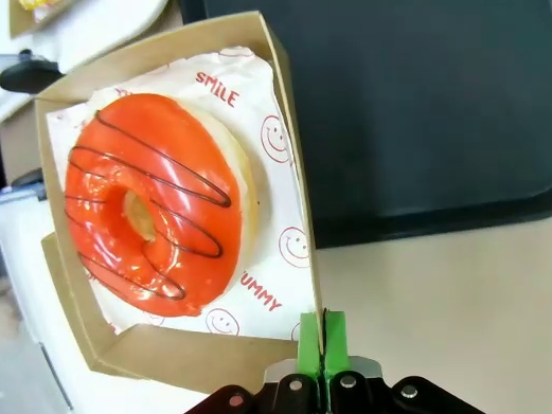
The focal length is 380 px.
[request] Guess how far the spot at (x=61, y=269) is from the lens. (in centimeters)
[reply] 33.2 cm from the camera.
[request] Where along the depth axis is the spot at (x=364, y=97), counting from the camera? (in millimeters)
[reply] The spot at (x=364, y=97) sits about 235 mm away.
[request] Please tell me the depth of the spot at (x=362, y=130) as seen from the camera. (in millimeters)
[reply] 240 mm or so.
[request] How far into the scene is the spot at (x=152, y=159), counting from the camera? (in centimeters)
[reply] About 12.6 cm from the camera.
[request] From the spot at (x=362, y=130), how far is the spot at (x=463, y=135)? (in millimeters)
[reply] It comes to 65 mm.
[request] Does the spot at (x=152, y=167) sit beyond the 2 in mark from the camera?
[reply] yep
